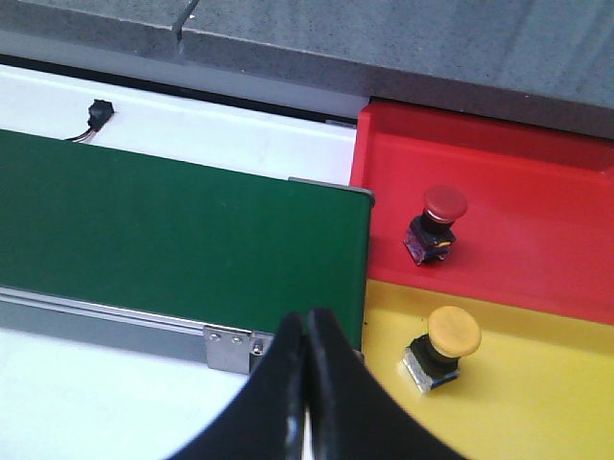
After mirroring the image left-to-right, is the red tray @ (533, 248) on the left or right side?
Answer: left
If you counted objects on each side of the photo's vertical midline, which side's count, right or left, would leave out the red tray @ (533, 248)?
Answer: left
Turned upside down by a half turn, would the image show the yellow button @ (455, 334) in its right half?
Answer: no
